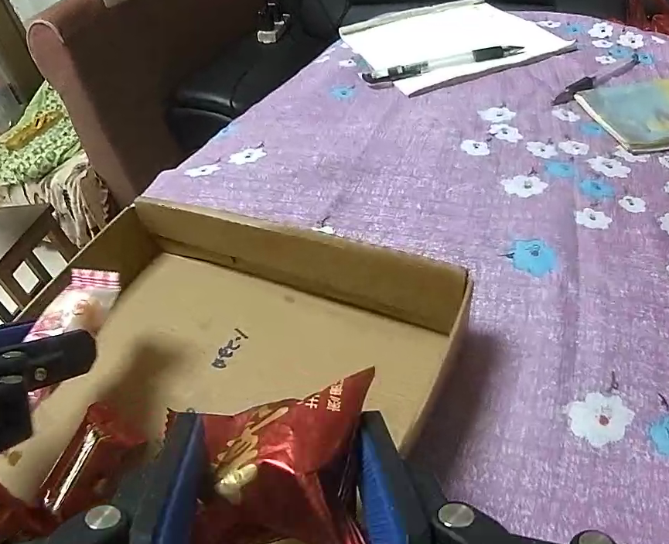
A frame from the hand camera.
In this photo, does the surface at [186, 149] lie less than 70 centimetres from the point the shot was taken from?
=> no
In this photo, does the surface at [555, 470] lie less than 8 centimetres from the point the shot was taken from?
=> no
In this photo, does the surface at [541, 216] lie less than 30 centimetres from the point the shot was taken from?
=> yes
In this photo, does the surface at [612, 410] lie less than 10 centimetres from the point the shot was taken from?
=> no
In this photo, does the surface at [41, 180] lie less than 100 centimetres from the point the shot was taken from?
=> no
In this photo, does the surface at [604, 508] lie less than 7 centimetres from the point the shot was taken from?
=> no
